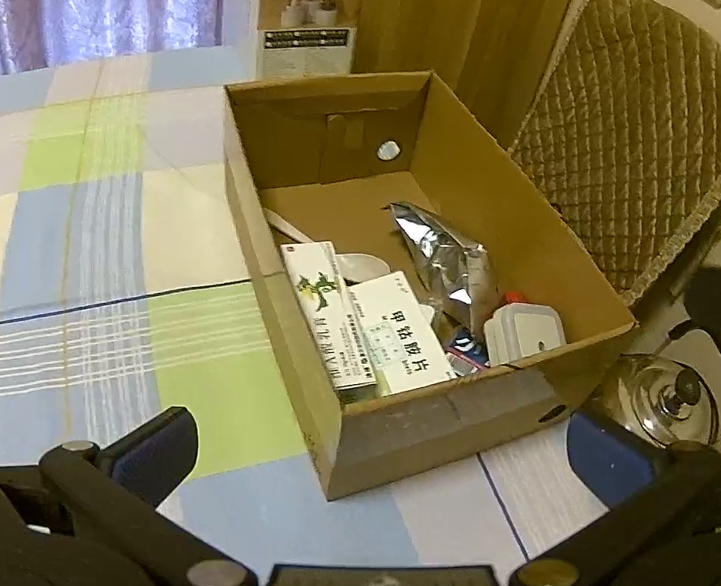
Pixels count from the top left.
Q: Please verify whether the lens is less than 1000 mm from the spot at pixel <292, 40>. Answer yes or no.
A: yes
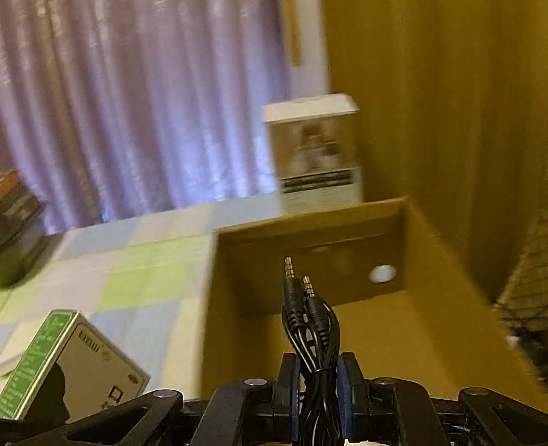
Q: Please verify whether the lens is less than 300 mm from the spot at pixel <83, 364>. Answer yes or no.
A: yes
